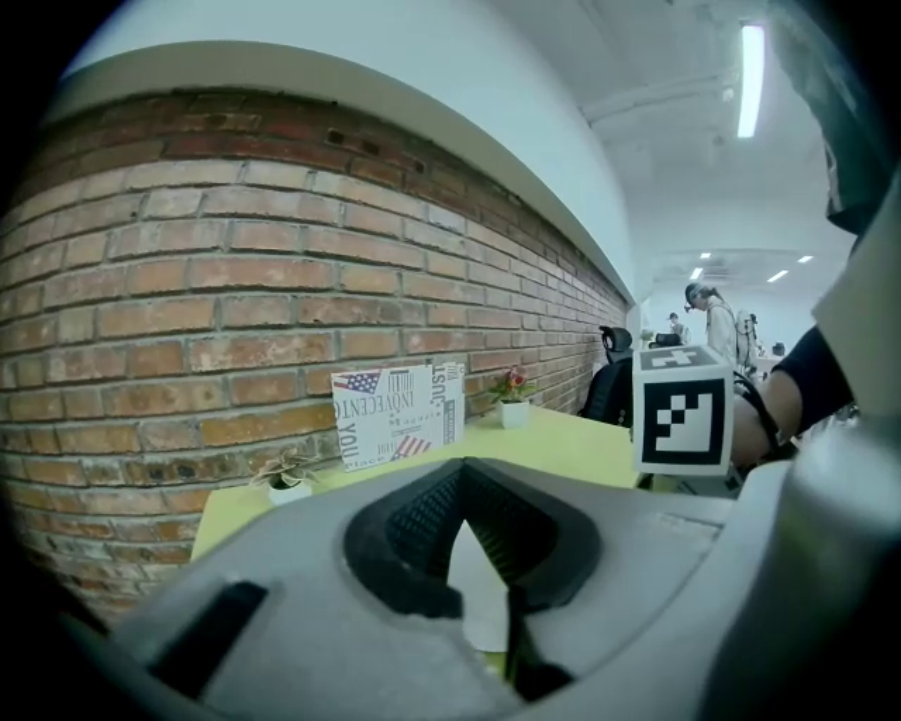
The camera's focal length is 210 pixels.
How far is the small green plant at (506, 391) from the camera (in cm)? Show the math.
Real size ~ 9.2 cm
Edges: (496, 401), (525, 376)
Size in the image = sqrt((525 - 496)**2 + (401 - 376)**2) = 38 px
Distance from the camera = focal length * real size / size in the image = 210 * 9.2 / 38 = 50.8 cm
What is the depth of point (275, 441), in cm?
26.9
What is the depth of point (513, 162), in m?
0.417
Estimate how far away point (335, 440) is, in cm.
33.5
